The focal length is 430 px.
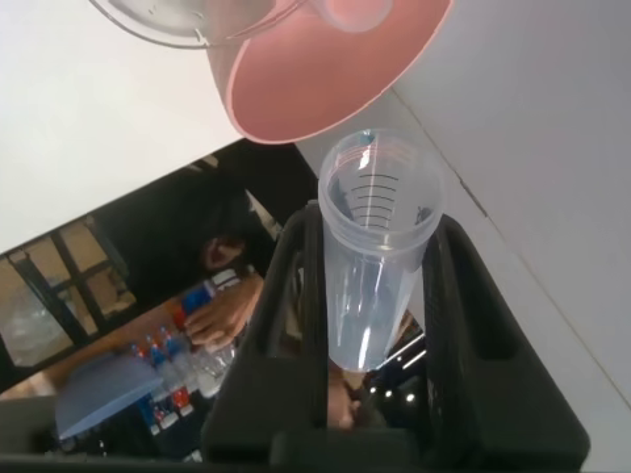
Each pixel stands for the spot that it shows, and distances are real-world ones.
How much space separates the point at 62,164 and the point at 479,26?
1.042 ft

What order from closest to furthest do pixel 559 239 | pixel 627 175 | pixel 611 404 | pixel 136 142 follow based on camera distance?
1. pixel 627 175
2. pixel 136 142
3. pixel 559 239
4. pixel 611 404

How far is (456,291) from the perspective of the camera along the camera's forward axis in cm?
9.4

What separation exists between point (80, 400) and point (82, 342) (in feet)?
0.349

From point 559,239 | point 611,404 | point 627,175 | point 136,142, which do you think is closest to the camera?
point 627,175

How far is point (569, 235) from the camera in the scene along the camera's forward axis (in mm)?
341

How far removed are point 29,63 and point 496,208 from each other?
0.371 metres

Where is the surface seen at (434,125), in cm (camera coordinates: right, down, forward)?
(12.0, -11.1, 42.4)

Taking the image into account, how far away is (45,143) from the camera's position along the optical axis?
0.897 feet

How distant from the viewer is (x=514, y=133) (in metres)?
0.339

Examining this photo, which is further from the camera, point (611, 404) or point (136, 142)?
point (611, 404)

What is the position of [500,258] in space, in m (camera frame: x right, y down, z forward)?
(0.192, 0.023, 0.433)

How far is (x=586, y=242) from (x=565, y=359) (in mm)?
153

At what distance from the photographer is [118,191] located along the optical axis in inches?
14.46

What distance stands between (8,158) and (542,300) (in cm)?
44.7

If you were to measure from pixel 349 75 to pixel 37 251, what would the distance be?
773 mm

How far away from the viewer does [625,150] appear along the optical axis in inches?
10.41

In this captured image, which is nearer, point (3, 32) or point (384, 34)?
point (3, 32)

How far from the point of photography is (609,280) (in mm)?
326

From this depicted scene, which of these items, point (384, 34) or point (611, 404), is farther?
point (611, 404)

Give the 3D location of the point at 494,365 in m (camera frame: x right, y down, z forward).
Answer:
(0.033, 0.024, 0.076)

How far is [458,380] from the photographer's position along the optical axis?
0.076 metres

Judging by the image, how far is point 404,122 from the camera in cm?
46.5
